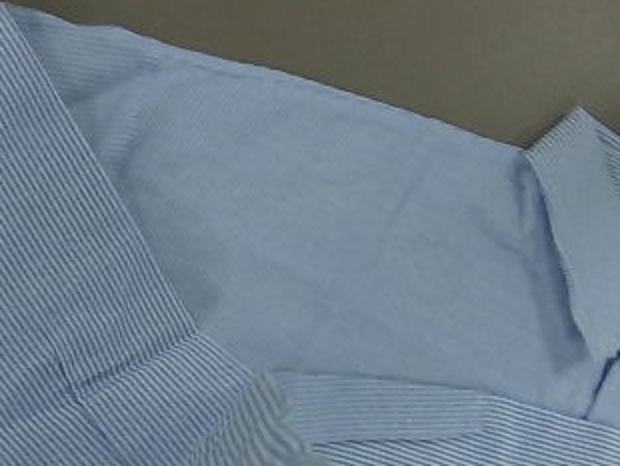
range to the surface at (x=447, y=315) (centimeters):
42.9
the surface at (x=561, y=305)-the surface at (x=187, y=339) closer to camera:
surface at (x=187, y=339)
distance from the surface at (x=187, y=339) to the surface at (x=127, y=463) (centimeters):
5.7
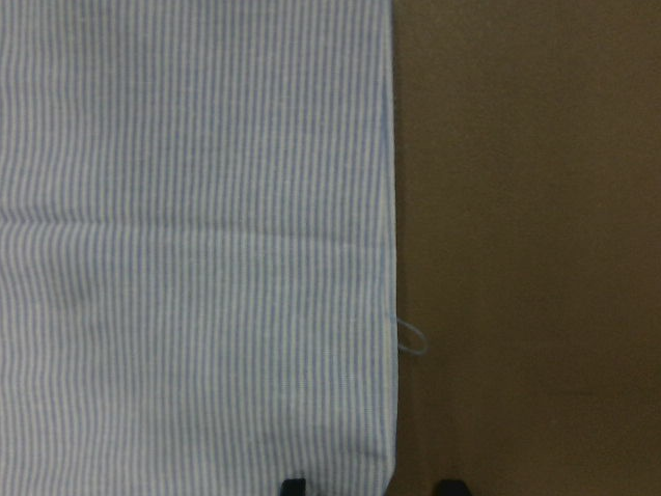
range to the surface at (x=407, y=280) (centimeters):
14.7
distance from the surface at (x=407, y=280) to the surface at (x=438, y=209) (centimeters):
2.4
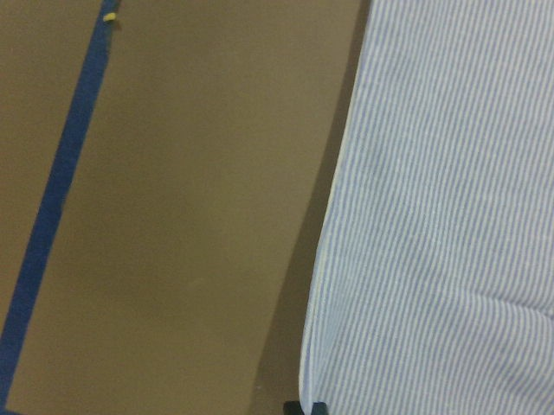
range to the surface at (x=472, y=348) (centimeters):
16.5
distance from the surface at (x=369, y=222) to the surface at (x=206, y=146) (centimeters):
7.5
